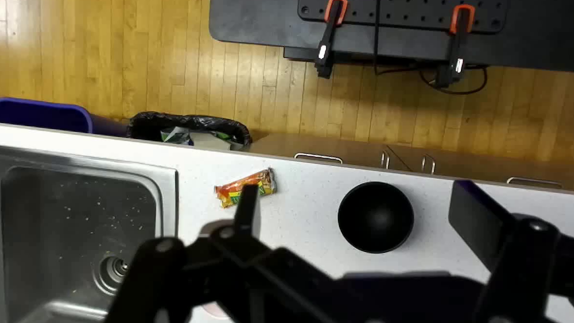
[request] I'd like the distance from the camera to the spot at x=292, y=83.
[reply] 156.5 cm
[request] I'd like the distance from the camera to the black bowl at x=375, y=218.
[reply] 64.3 cm
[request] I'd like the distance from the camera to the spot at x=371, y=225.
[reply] 64.6 cm
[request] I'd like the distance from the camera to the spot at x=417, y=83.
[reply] 149.6 cm
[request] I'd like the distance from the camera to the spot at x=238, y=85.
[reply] 159.8 cm
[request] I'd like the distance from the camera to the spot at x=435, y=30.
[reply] 56.7 cm
